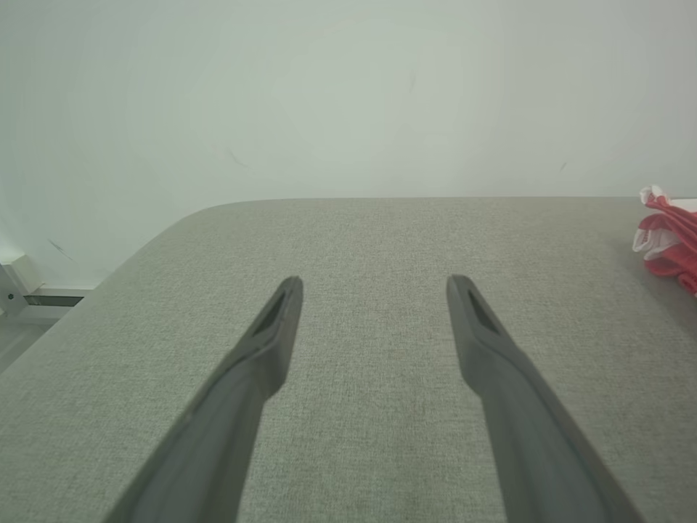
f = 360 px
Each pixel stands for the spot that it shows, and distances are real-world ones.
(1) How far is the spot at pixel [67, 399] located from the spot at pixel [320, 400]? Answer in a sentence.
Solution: They're about 7.0 inches apart.
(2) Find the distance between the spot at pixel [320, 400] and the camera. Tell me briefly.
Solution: 8.6 inches, roughly.
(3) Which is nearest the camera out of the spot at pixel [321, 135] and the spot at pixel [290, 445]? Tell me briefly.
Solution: The spot at pixel [290, 445].
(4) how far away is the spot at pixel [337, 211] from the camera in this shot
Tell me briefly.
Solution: Close to 17.7 inches.
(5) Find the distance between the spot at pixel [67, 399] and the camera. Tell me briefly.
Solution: Roughly 9.6 inches.
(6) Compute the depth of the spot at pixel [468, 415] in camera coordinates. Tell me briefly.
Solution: Depth: 7.8 inches.
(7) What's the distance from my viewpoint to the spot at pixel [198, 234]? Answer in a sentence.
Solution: The spot at pixel [198, 234] sits about 17.4 inches away.
